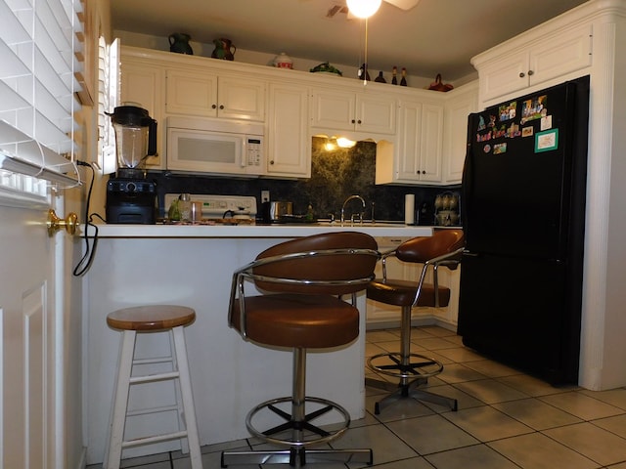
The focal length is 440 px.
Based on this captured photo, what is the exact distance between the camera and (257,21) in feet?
11.5

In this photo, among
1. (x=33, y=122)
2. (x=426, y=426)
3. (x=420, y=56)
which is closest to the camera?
(x=33, y=122)

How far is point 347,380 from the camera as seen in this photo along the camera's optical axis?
2150 millimetres

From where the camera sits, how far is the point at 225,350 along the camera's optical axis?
76.2 inches

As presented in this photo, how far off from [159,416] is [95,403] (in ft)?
0.86

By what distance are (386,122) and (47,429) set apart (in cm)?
375

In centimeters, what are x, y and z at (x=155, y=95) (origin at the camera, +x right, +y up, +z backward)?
(-126, 111, -350)

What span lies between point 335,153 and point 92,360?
127 inches

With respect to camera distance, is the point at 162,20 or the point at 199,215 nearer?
the point at 199,215

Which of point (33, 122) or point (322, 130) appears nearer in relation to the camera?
point (33, 122)

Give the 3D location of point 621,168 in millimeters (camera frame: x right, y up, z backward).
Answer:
(1852, 396, -2627)

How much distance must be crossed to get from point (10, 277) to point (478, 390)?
259 cm

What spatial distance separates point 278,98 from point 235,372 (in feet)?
8.66

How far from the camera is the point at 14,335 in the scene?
77cm

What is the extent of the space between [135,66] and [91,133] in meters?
1.94

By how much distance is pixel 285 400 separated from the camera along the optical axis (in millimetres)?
1779

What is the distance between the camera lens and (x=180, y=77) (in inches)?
140

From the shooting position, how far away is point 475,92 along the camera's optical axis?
156 inches

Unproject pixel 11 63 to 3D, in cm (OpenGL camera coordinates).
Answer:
(-42, 24, -61)

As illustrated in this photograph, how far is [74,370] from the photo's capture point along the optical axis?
1.56 meters

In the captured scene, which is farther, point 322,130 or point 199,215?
point 322,130

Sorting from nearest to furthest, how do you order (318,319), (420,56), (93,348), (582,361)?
(318,319)
(93,348)
(582,361)
(420,56)

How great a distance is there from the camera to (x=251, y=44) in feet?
13.0
